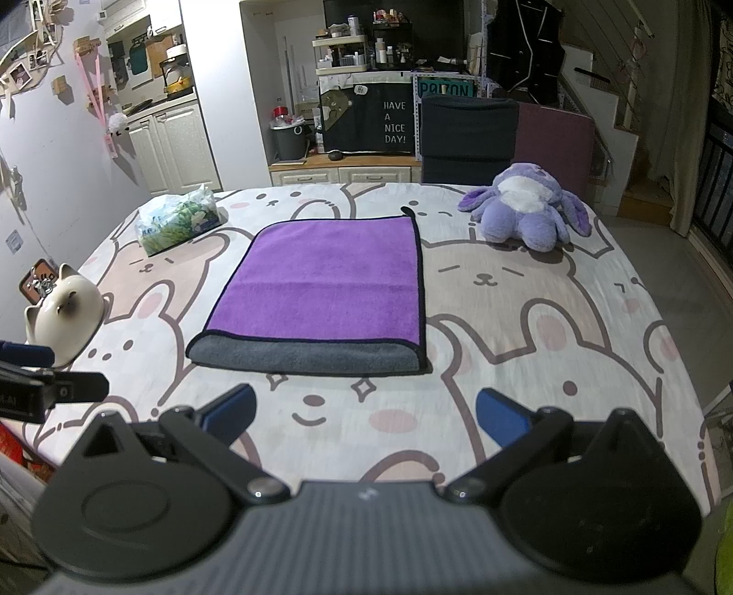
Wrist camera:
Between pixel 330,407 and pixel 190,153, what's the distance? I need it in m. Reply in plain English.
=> They're about 2.59 m apart.
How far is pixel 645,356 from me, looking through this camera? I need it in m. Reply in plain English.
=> It's roughly 0.35 m from the lens.
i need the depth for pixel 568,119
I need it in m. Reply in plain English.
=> It's 1.47 m away.
